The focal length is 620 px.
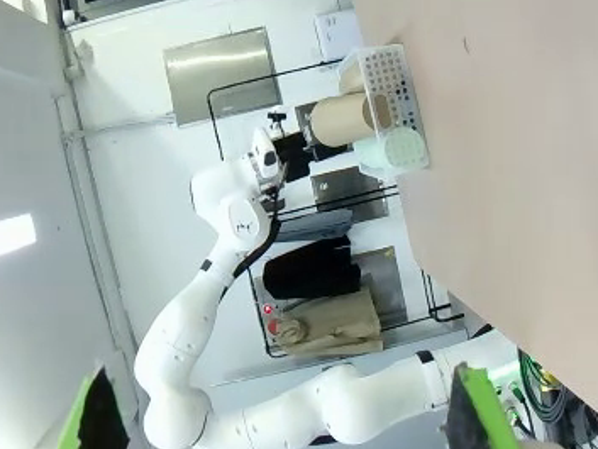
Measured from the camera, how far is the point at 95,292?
13.205 feet

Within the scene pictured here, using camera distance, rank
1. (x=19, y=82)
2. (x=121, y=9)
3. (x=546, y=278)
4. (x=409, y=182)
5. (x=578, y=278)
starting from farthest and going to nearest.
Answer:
1. (x=121, y=9)
2. (x=19, y=82)
3. (x=409, y=182)
4. (x=546, y=278)
5. (x=578, y=278)

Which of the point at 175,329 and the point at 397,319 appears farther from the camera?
the point at 397,319

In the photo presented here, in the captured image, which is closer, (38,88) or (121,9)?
(38,88)

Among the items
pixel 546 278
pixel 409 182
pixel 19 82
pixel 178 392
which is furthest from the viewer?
pixel 19 82

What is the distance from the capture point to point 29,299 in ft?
10.196

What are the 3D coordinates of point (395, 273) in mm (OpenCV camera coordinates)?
(684, 350, 4303)

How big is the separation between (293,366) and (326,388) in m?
3.178

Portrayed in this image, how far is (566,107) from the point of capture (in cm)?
44.7

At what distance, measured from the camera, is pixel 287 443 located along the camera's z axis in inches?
42.56

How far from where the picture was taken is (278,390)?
4133 mm

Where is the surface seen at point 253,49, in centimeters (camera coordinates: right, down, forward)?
(-31.7, -121.9, 416.5)

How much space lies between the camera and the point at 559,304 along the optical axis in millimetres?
546

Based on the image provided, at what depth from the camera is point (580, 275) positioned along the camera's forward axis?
19.28 inches

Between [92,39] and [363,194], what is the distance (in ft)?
7.420

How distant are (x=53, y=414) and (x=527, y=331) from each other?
2.993 meters

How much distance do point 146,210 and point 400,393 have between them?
11.516 ft

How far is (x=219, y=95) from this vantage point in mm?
4200

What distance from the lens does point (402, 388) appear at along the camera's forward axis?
1.047 m

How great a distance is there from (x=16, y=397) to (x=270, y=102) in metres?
2.556

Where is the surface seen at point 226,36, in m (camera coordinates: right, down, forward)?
(-0.510, -1.321, 4.157)

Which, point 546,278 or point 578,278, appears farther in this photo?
point 546,278

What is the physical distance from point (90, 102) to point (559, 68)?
4.224 meters
